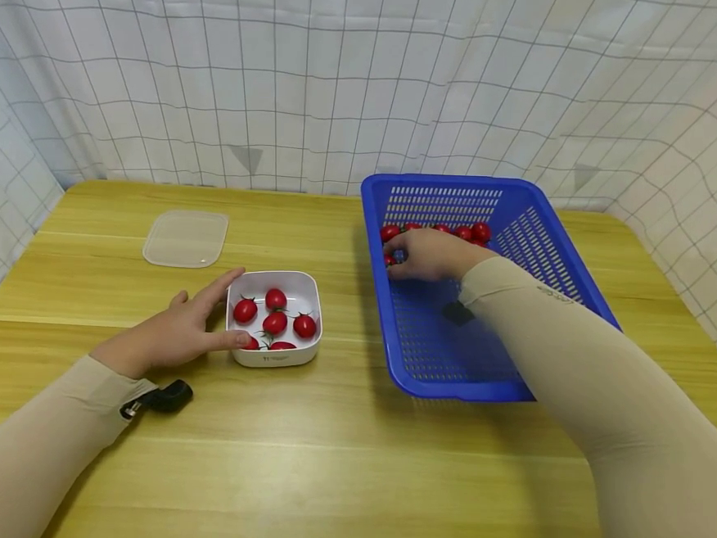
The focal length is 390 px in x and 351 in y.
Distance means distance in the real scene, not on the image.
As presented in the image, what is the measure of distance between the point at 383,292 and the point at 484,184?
0.947 feet

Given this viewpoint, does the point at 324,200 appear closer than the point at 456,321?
No

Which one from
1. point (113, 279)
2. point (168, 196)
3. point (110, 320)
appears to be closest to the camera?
point (110, 320)

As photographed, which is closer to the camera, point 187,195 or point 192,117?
point 192,117

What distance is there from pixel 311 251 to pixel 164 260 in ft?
0.726

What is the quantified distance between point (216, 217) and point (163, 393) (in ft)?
1.051

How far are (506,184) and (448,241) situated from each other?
0.185m

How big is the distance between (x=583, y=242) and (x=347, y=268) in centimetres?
41.2

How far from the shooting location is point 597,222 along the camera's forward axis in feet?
2.535

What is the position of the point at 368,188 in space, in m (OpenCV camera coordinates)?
(0.014, -0.126, 0.555)

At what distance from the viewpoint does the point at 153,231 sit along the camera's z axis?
1.866 feet

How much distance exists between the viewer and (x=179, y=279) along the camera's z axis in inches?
20.90

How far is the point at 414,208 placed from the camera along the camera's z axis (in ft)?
2.018

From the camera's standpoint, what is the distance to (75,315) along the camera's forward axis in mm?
459

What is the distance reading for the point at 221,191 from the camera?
67.2 cm

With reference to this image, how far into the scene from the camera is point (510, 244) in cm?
62.8

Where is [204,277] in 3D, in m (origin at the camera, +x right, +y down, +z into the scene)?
(-0.221, 0.014, 0.544)

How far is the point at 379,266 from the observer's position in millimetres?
468

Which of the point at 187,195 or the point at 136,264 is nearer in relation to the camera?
the point at 136,264

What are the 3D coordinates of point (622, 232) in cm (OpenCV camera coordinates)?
(47.4, -7.5, 76.5)

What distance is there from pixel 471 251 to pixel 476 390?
0.597 ft

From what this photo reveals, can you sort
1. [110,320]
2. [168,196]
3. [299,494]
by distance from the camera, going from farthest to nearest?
[168,196], [110,320], [299,494]

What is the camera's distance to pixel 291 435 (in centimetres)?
43.5
